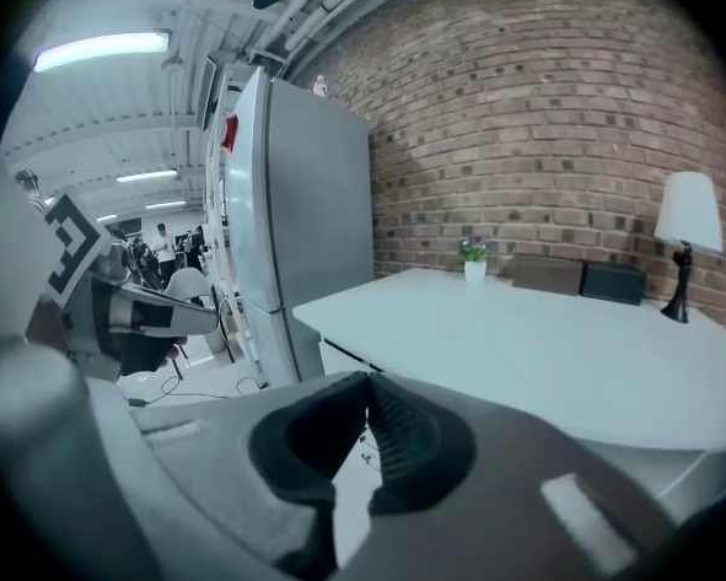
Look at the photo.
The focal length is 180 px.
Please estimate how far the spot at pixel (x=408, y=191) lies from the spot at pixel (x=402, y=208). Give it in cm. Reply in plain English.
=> About 8.6cm apart.
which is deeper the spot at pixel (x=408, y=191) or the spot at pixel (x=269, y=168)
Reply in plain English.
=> It would be the spot at pixel (x=408, y=191).
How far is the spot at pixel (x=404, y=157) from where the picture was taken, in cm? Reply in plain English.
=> 73.8cm.
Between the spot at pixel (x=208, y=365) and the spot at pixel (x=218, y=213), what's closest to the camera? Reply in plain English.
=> Going with the spot at pixel (x=218, y=213).
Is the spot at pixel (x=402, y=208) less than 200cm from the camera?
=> Yes.
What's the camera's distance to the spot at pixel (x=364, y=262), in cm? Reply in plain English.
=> Around 90.6cm.
